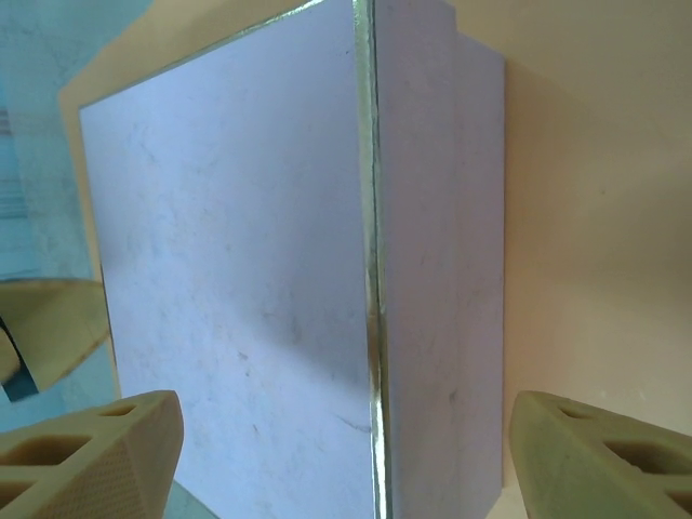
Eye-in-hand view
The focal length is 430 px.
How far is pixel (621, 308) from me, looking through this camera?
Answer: Approximately 11.6 cm.
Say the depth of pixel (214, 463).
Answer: Approximately 13.9 cm.
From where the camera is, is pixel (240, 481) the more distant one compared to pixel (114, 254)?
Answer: No.
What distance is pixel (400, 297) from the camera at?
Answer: Approximately 8.6 cm.
